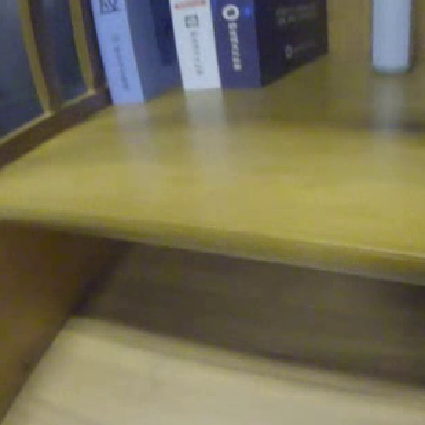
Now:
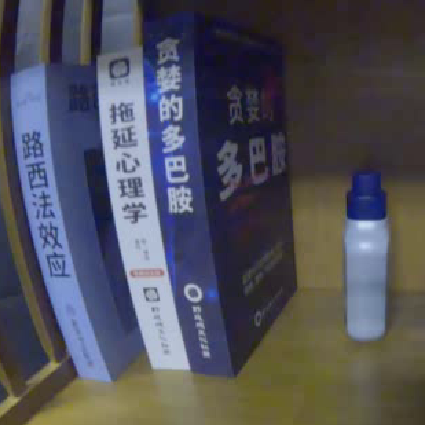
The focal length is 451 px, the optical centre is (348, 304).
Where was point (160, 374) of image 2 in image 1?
[191, 94]
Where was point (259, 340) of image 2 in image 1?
[288, 70]
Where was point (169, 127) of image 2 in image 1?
out of view
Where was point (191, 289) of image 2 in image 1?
[230, 9]
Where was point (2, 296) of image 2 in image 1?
[53, 31]
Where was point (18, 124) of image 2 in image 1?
out of view
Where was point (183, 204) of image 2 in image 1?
out of view
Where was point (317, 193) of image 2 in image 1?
out of view
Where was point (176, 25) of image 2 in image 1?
out of view
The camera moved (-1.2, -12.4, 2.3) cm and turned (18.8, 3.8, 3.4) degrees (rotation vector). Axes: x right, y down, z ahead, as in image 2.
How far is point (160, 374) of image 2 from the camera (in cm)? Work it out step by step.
Same point in image 1: (191, 94)
Lens distortion: too large to triangulate
Depth ≈ 30.1 cm
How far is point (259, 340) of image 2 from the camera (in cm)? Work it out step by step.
Same point in image 1: (288, 70)
Lens distortion: too large to triangulate
Depth ≈ 34.0 cm
